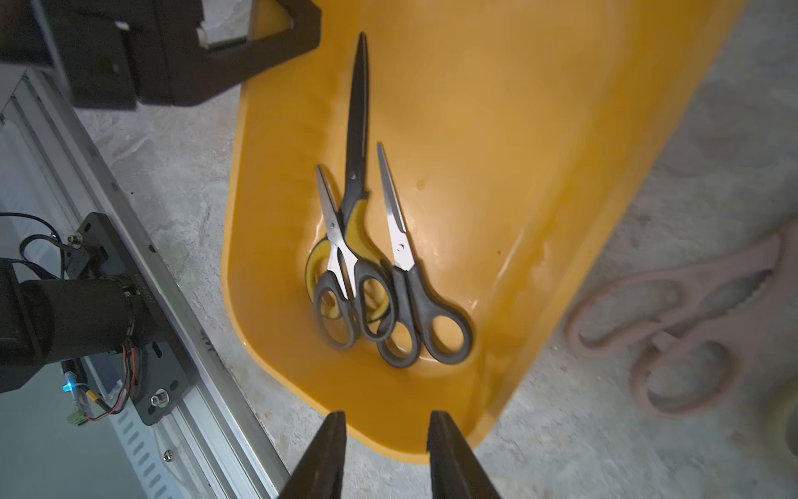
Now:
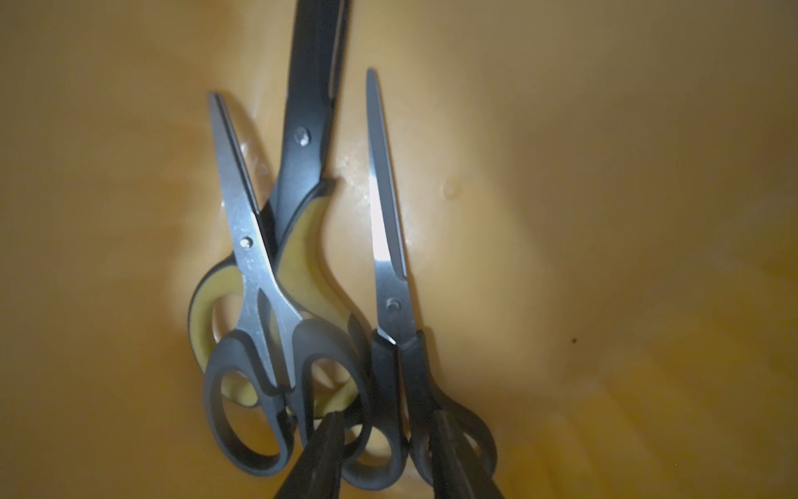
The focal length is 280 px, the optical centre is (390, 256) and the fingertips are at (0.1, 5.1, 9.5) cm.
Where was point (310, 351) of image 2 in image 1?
[362, 274]
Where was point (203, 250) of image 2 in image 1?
[311, 239]
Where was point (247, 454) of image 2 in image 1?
[335, 345]
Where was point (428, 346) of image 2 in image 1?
[422, 269]
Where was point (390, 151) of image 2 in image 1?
[393, 168]
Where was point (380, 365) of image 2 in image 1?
[401, 282]
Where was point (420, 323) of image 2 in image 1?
[416, 256]
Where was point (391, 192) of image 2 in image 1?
[395, 187]
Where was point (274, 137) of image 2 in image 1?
[341, 179]
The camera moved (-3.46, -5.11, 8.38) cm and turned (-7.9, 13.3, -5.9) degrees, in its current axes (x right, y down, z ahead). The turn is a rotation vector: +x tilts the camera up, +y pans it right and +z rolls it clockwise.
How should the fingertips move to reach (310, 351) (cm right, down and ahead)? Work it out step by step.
In image 1: (362, 274)
Lens distortion: small
Without the rotation = (362, 274) rotated by (7.9, -13.3, 5.9) degrees = (294, 229)
Parallax in y = 229 - 351 = -122 px
Pixels from centre = 229 - 256 = -27 px
Depth = (focal length * move down - pixels from centre * move ahead) / parallax = (280 * (-5.11) - (-27) * 8.38) / (-122) = (-1430.8 - (-226.26)) / (-122) = -1204.54 / (-122) = 9.9 cm
Right of the camera ~ -2.8 cm
Down from the camera ~ 3.1 cm
From the fingertips = (right, down, depth) - fingertips = (-2.8, 3.1, 9.9) - (0.1, 5.1, 9.5) = (-2.9, -2.0, 0.4) cm
Between the fingers? maybe
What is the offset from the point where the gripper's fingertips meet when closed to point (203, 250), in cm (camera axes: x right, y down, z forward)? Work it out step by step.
In image 1: (311, 239)
Lens distortion: small
Without the rotation = (311, 239) rotated by (7.9, -13.3, 5.9) degrees = (236, 183)
Parallax in y = 183 - 250 = -67 px
Pixels from centre = 183 - 256 = -73 px
Depth = (focal length * move down - pixels from centre * move ahead) / parallax = (280 * (-5.11) - (-73) * 8.38) / (-67) = (-1430.8 - (-611.74)) / (-67) = -819.06 / (-67) = 12.2 cm
Right of the camera = (x - centre x) * depth / focal length = (203 - 390) * 12.2 / 280 = -8.1 cm
Down from the camera = (y - centre y) * depth / focal length = (250 - 256) * 12.2 / 280 = -0.3 cm
From the fingertips = (right, down, depth) - fingertips = (-8.1, -0.3, 12.2) - (0.1, 5.1, 9.5) = (-8.2, -5.4, 2.7) cm
Between the fingers? no
